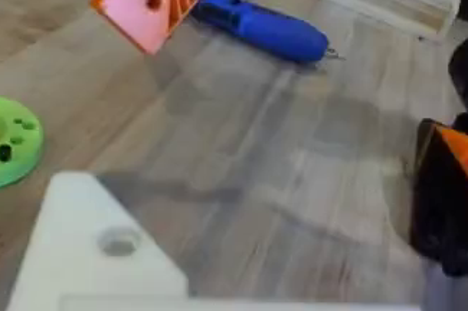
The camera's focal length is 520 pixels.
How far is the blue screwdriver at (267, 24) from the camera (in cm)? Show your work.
Real size ≈ 4.4 cm
Edges: (260, 47), (272, 11)
Size in the image = √((272 - 260)² + (47 - 11)²) = 38 px
Distance = focal length · real size / size in the image = 520 · 4.4 / 38 = 60.2 cm
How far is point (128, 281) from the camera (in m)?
0.102
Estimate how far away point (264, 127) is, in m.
0.494
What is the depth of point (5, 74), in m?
0.471
